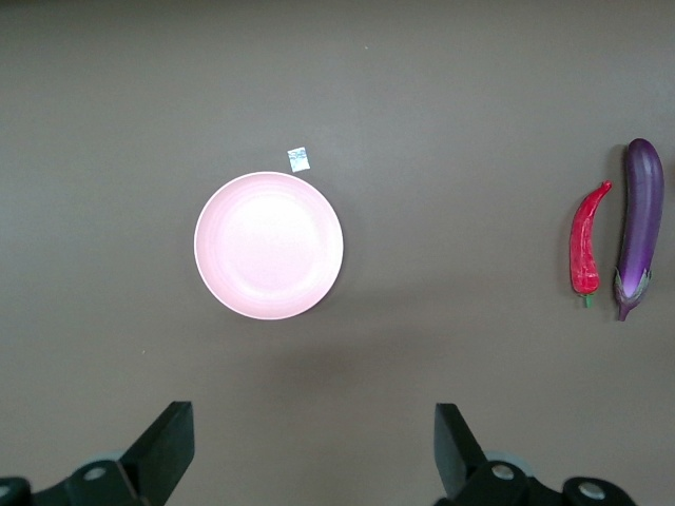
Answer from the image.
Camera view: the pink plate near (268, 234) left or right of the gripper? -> left
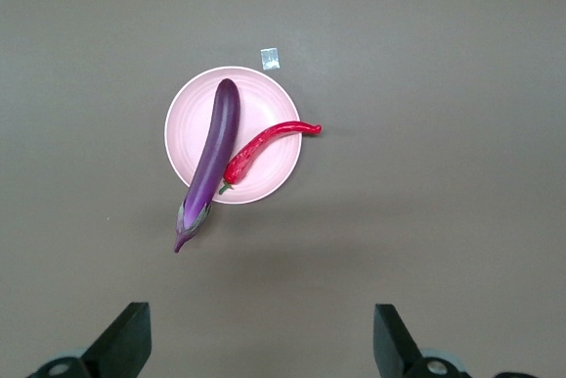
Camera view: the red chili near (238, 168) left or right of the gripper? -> left
